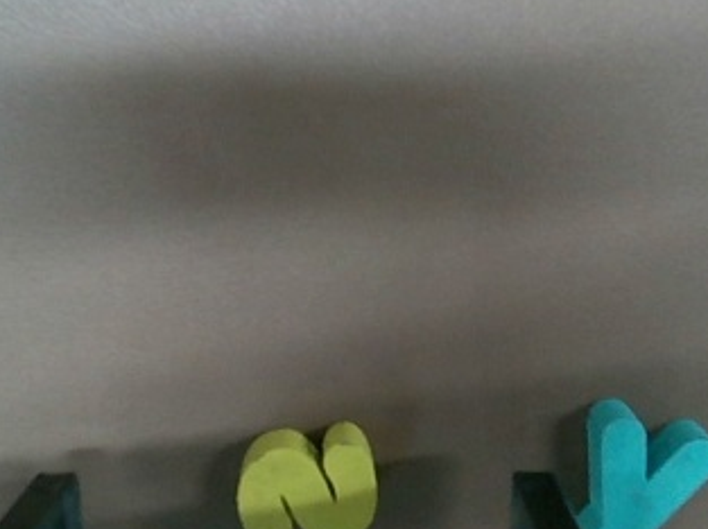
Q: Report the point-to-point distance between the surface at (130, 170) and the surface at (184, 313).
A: Roughly 2.7 centimetres in a straight line.
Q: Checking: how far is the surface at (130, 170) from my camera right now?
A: It's roughly 14.7 centimetres from the lens.
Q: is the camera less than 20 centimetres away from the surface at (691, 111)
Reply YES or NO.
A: YES
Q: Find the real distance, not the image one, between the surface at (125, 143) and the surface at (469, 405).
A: About 7.7 centimetres.
